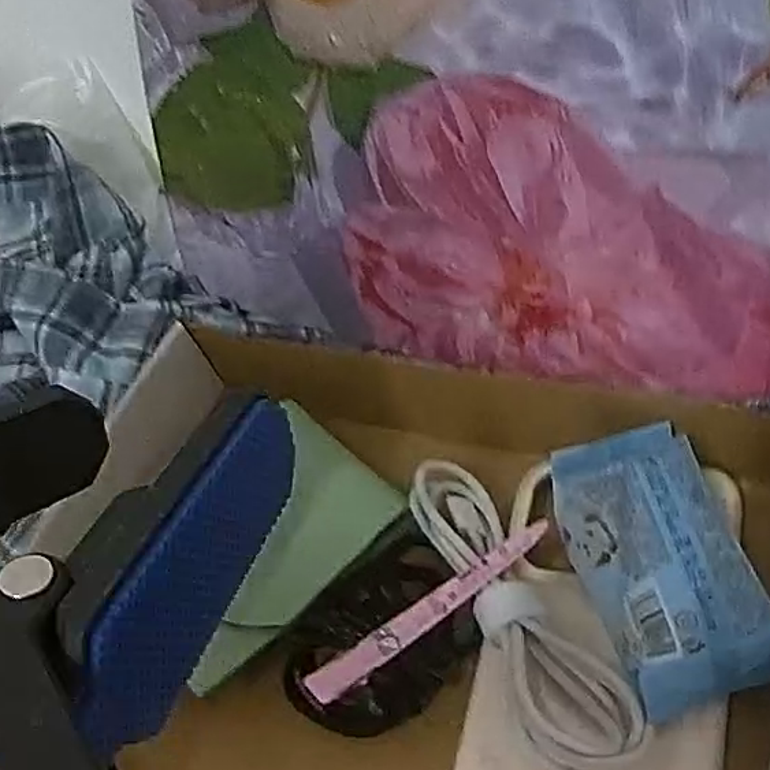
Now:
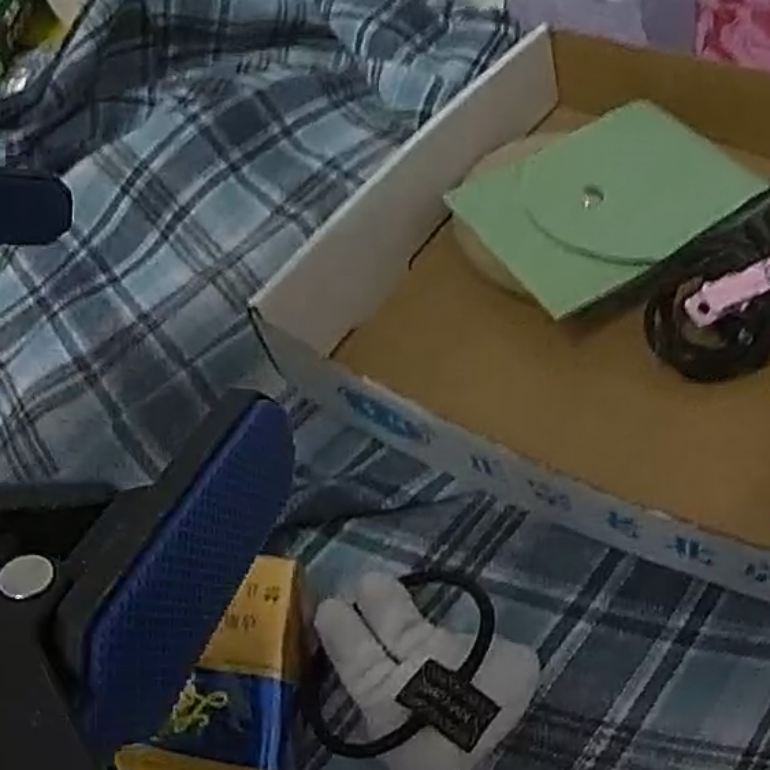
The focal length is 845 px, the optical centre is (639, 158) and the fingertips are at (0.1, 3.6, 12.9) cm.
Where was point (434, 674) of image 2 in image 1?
out of view
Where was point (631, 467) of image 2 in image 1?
out of view
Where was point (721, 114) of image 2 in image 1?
[365, 406]
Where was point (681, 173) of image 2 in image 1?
[312, 505]
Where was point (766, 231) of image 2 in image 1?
[416, 553]
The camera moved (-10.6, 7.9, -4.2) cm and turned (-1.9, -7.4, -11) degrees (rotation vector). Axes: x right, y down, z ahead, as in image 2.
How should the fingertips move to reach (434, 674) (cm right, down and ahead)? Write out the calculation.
Match in image 1: out of view, so can't triangulate
Depth by eye ≈ 15.6 cm
Right of the camera ≈ -4.5 cm
Down from the camera ≈ 11.3 cm
From the fingertips = (right, down, depth) - fingertips = (-4.5, 11.3, 15.6) - (0.1, 3.6, 12.9) = (-4.6, 7.7, 2.7) cm
Between the fingers? no
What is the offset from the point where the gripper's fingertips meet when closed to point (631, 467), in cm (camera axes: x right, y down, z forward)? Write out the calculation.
Match in image 1: out of view, so can't triangulate
Depth by eye ≈ 23.0 cm
Right of the camera ≈ -0.2 cm
Down from the camera ≈ 8.8 cm
From the fingertips = (right, down, depth) - fingertips = (-0.2, 8.8, 23.0) - (0.1, 3.6, 12.9) = (-0.3, 5.2, 10.1) cm
Between the fingers? no
